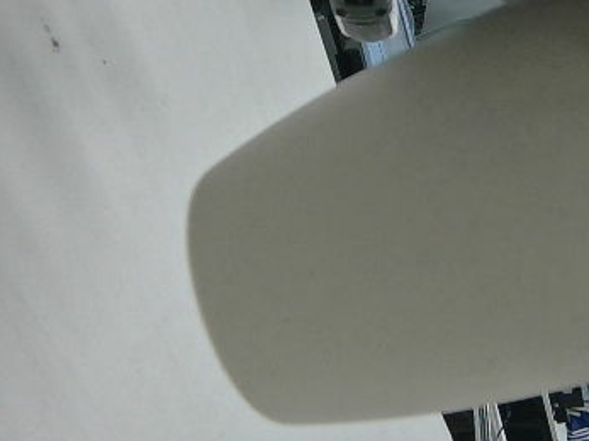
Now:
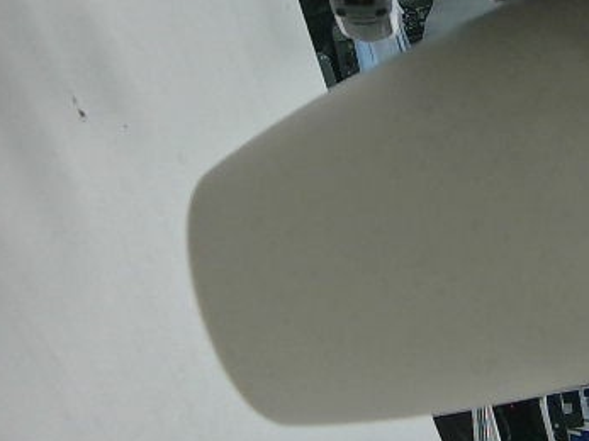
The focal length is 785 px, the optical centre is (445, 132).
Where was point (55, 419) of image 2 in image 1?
[23, 365]
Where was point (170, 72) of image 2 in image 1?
[155, 14]
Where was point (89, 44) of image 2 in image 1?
out of view
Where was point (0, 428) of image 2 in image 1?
out of view
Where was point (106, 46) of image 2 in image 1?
out of view
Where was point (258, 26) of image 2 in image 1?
out of view
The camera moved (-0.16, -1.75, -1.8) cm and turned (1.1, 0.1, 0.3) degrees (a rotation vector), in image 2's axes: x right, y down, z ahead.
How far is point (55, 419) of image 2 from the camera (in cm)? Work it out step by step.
Same point in image 1: (23, 365)
Lens distortion: small
Without the rotation = (23, 365) rotated by (-1.1, -0.1, -0.3) degrees = (20, 384)
Shift in x = 20 − 55 = -35 px
Pixels from centre = 20 − 445 = -425 px
Depth = (focal length × move right − pixels from centre × move ahead) ÷ shift = (785 × (-0.16) − (-425) × (-1.8)) ÷ (-35) = (-125.6 − 765) ÷ (-35) = -890.6 ÷ (-35) = 25.4 cm
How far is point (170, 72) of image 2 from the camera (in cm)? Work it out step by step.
Same point in image 1: (155, 14)
Lens distortion: small
Without the rotation = (155, 14) rotated by (-1.1, -0.1, -0.3) degrees = (154, 31)
Shift in y = 31 − 72 = -41 px
Pixels from centre = 31 − 132 = -101 px
Depth = (focal length × move down − pixels from centre × move ahead) ÷ shift = (785 × (-1.75) − (-101) × (-1.8)) ÷ (-41) = (-1373.75 − 181.8) ÷ (-41) = -1555.55 ÷ (-41) = 37.9 cm
